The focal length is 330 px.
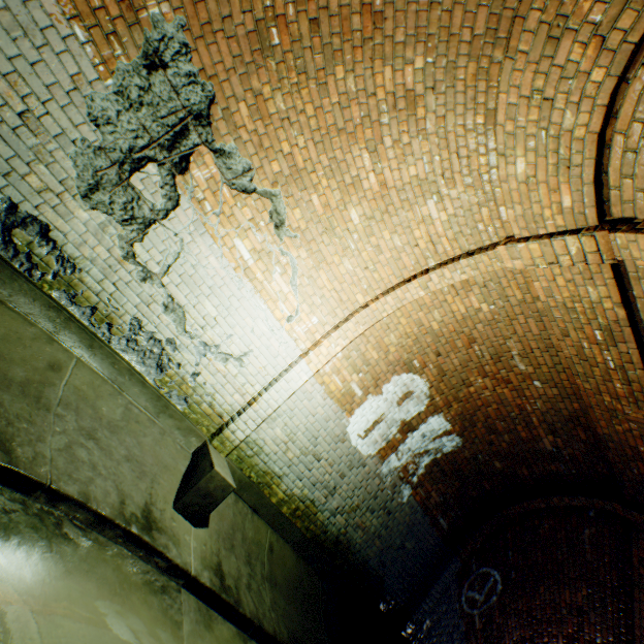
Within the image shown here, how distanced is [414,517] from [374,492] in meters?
1.11

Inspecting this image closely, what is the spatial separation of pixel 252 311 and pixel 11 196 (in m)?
2.44

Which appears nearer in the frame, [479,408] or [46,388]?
[46,388]

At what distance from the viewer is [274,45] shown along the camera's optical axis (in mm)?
3031

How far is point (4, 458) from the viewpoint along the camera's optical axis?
2.07 metres

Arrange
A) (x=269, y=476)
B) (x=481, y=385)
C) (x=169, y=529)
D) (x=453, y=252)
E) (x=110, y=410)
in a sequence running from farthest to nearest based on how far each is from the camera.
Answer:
(x=481, y=385) → (x=269, y=476) → (x=453, y=252) → (x=110, y=410) → (x=169, y=529)

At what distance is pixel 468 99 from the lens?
10.4ft

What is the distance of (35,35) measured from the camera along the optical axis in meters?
2.18

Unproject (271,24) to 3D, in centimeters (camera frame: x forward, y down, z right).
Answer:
(291, -264, -44)

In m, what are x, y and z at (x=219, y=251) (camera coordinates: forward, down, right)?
(3.88, -0.83, -1.21)

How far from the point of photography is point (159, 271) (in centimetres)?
359

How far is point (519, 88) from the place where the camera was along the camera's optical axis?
2774mm

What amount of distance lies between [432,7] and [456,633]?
9.88 meters

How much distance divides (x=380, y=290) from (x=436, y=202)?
4.58 feet

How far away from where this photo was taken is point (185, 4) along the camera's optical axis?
2.57 m

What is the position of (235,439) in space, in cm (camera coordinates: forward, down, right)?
(424, 149, -110)

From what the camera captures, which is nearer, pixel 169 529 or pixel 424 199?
pixel 169 529

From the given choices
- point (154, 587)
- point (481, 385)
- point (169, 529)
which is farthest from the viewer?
point (481, 385)

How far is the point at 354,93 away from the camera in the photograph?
3.41m

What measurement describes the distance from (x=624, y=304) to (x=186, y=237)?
4.65m

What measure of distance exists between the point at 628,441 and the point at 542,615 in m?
5.11

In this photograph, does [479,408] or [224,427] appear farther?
[479,408]

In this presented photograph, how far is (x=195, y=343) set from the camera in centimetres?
403
